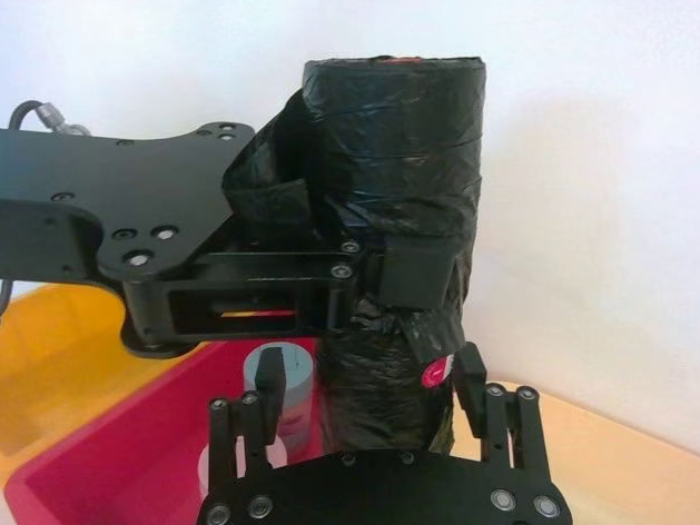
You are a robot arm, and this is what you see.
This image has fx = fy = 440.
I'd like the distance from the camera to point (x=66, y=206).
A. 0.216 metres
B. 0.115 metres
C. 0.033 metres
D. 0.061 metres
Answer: B
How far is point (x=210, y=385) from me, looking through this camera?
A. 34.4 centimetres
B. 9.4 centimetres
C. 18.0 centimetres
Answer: A
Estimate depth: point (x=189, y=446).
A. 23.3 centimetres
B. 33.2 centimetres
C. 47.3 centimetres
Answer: B
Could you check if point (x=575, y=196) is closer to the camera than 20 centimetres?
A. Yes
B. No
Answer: B
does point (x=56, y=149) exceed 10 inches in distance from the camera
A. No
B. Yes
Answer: A
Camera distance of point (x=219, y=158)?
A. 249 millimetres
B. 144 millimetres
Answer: B
